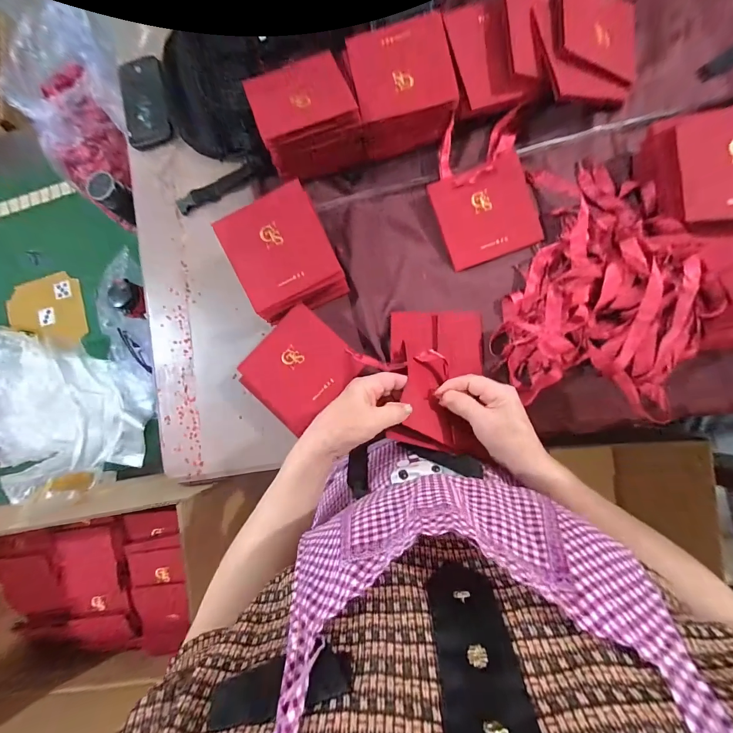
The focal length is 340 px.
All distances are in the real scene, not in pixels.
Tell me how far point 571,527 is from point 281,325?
0.421 metres

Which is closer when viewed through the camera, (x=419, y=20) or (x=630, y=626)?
(x=630, y=626)

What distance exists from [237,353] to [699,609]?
0.639 metres

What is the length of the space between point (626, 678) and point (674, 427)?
40.65 inches

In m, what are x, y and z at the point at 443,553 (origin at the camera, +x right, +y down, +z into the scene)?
(0.051, 0.123, 0.227)

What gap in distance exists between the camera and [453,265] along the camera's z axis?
1.775 feet

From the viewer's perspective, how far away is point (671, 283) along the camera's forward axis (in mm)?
429

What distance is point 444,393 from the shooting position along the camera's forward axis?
1.277 feet

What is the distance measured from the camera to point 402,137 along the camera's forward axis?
1.731 feet

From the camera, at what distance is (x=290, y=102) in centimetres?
49.0

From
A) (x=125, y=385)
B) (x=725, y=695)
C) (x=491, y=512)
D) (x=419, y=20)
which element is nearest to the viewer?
(x=725, y=695)

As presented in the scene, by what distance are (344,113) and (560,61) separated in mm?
314

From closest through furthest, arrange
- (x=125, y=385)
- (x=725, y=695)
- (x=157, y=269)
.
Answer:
1. (x=725, y=695)
2. (x=157, y=269)
3. (x=125, y=385)

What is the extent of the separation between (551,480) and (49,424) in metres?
1.054

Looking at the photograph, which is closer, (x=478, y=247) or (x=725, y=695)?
(x=725, y=695)

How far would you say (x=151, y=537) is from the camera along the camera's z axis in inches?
29.27

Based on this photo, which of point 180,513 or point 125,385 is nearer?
point 180,513

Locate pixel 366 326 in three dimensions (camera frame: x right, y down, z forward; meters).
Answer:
(0.000, -0.063, 0.542)

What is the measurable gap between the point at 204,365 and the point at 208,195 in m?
0.288

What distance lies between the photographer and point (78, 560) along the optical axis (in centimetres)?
77.9

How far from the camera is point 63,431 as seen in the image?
0.836 m

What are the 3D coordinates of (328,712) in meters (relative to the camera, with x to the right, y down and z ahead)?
(-0.018, 0.160, 0.159)

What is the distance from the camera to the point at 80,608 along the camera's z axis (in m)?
0.728
